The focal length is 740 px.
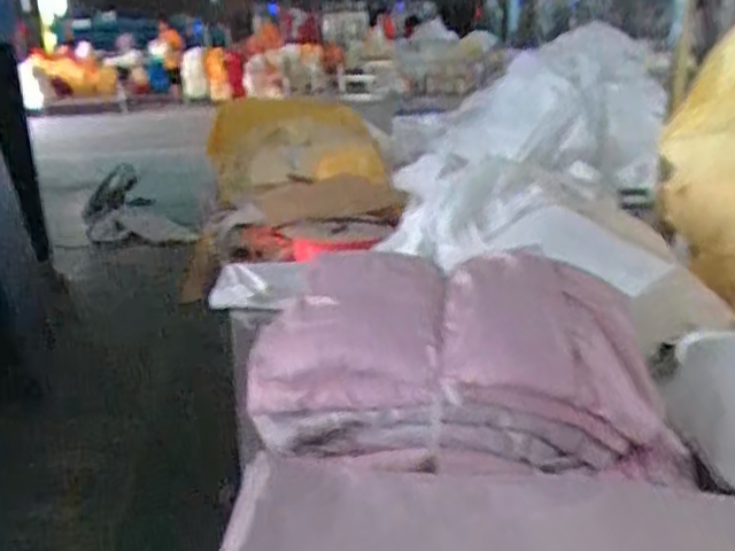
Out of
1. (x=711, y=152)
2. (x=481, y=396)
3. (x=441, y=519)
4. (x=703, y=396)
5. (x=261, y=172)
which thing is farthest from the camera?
(x=261, y=172)

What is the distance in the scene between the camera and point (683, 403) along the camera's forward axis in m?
1.060

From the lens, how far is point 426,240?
63.71 inches

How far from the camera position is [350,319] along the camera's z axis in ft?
2.960

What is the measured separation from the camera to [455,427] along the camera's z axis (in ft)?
2.807

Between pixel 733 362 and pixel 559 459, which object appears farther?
pixel 733 362

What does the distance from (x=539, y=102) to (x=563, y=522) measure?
2.185m

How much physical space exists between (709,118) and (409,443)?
123.9 centimetres

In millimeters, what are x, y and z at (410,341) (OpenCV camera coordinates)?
(49, 75, 846)

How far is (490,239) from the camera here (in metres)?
1.555

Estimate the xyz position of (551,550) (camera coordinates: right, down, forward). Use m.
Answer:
(0.172, 0.256, 0.693)

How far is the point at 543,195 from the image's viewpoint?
5.027 ft

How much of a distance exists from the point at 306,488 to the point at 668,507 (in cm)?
37.4

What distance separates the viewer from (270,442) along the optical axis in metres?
0.923

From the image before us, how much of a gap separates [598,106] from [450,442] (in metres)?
2.100

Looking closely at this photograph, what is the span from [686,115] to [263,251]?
125.5 centimetres

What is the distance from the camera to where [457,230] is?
159.8 centimetres

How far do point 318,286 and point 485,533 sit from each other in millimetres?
467

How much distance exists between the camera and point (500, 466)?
85.9 centimetres

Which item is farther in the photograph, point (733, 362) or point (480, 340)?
point (733, 362)

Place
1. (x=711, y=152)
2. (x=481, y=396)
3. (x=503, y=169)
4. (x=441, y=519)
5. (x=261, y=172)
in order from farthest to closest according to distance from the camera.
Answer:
1. (x=261, y=172)
2. (x=711, y=152)
3. (x=503, y=169)
4. (x=481, y=396)
5. (x=441, y=519)

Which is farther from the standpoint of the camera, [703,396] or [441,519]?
[703,396]

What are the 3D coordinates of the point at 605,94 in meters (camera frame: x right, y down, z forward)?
(0.848, -0.644, 2.645)
